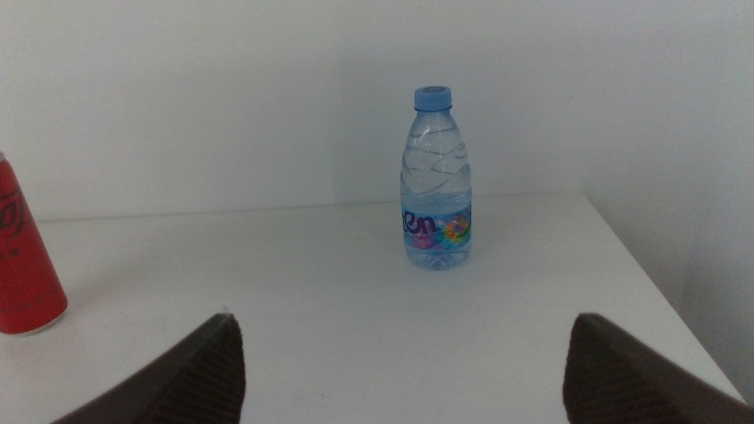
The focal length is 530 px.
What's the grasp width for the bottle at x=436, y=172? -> roughly 6.1 centimetres
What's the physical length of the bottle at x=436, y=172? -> roughly 16.5 centimetres
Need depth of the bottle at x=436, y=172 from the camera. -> roughly 46.2 centimetres
